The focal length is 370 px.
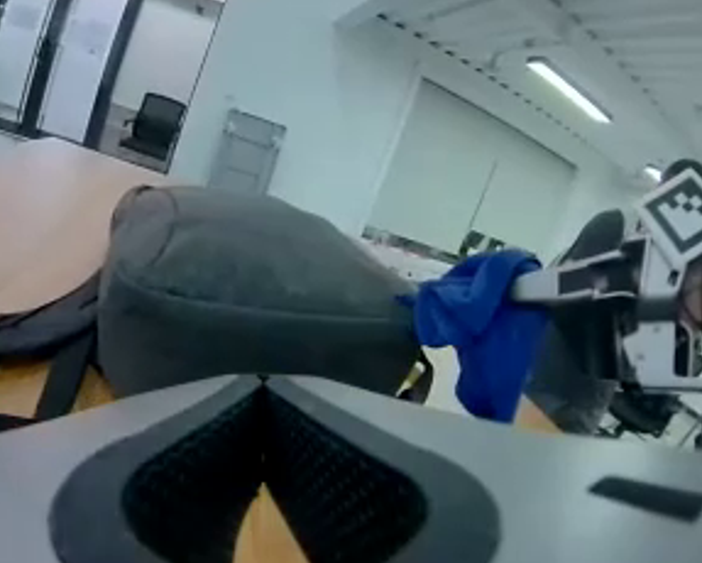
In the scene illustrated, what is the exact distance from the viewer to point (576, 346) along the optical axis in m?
0.337

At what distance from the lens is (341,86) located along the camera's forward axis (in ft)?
12.245

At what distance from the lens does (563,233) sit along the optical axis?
6.051 meters

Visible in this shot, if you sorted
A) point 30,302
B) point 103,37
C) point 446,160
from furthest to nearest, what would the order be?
point 446,160, point 103,37, point 30,302

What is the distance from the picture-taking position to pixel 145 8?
285.4 cm

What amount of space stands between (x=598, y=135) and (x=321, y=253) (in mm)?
6133

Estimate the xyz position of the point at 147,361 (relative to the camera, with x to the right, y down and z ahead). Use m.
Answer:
(-0.133, 0.060, 0.230)

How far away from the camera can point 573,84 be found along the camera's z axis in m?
2.809

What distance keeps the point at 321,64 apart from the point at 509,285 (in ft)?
13.028

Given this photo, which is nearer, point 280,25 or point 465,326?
point 465,326

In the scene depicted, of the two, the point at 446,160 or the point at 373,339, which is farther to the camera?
the point at 446,160

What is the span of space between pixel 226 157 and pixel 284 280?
12.038 ft

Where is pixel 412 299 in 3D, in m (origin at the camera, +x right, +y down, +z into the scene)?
(0.059, 0.018, 0.373)

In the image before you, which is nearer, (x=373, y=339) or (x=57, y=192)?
(x=373, y=339)

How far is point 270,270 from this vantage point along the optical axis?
281mm

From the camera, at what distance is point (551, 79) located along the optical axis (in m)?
2.834

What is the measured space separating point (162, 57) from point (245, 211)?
4.119 metres

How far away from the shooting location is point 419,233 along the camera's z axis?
4982 millimetres

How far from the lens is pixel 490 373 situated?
1.161ft

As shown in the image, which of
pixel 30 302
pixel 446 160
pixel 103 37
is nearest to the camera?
pixel 30 302

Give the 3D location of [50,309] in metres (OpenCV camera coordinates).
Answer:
(-0.274, 0.041, 0.278)

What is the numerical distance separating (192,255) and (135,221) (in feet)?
0.312

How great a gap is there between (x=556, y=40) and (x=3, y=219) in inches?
136.63
